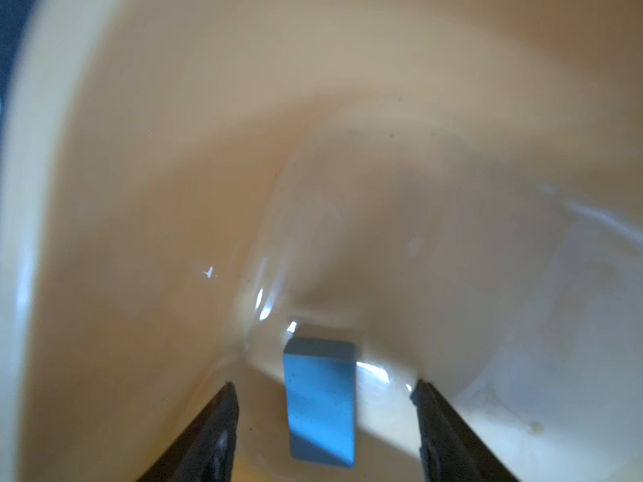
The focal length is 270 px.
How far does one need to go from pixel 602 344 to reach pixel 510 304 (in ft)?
0.095

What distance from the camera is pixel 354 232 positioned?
0.274 ft

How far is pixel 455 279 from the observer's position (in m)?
0.081

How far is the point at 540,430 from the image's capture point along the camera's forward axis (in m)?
0.088

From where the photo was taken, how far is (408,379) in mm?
93

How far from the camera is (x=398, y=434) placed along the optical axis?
99 mm

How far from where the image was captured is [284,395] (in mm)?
102

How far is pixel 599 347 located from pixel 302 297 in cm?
9.3

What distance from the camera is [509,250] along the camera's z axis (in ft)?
0.252

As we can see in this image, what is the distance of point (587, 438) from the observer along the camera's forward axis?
0.086 metres

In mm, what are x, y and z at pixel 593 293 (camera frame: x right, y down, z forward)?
(79, 14, 75)

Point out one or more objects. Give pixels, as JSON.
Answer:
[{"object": "storage box", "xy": [122, 167]}]

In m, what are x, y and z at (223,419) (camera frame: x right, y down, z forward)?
(-0.026, 0.045, 0.074)

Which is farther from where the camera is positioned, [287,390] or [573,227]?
[287,390]

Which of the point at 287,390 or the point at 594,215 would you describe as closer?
the point at 594,215

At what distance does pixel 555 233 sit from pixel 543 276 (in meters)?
0.012
